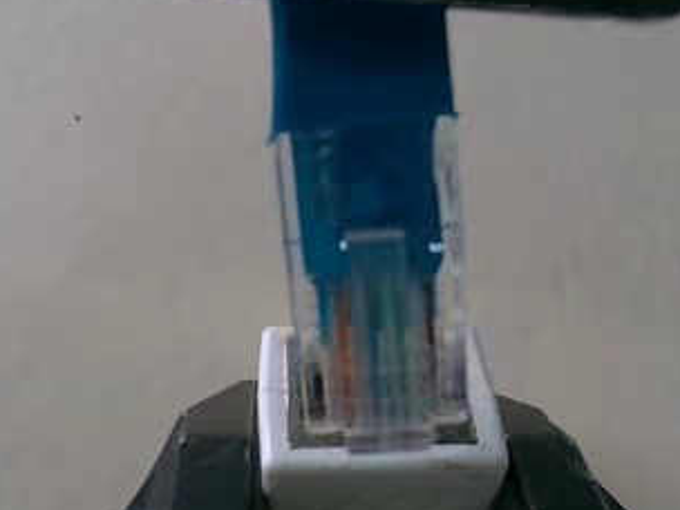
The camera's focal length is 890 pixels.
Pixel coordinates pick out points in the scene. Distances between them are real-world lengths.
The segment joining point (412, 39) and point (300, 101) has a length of 1 centimeter.
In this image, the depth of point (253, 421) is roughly 8 centimeters.
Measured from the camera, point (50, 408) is 11 centimeters away.
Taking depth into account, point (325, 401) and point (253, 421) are 1 centimeter apart.
